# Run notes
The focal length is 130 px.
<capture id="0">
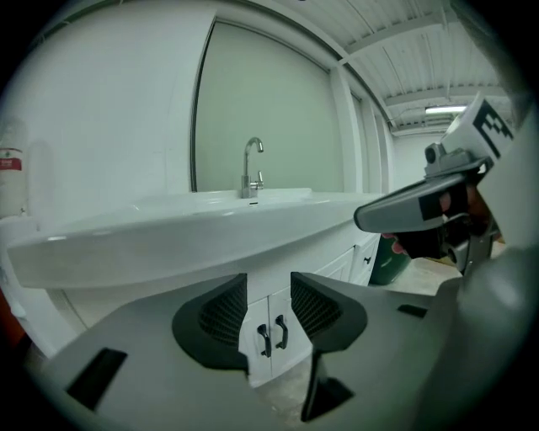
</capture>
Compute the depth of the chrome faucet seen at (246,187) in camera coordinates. 57.7 centimeters
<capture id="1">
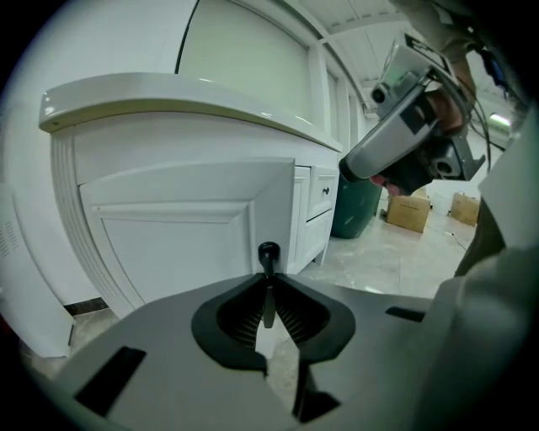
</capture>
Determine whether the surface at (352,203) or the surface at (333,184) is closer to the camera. the surface at (333,184)
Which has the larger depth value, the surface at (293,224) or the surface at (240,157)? the surface at (293,224)
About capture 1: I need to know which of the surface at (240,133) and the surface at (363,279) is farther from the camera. the surface at (363,279)
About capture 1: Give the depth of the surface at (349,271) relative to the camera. 78.2 centimeters
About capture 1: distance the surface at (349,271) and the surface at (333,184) 63.5 centimeters
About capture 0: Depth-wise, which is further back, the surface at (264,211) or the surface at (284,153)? the surface at (284,153)
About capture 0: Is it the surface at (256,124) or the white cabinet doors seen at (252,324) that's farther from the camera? the surface at (256,124)
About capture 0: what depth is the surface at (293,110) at 92.0 centimeters
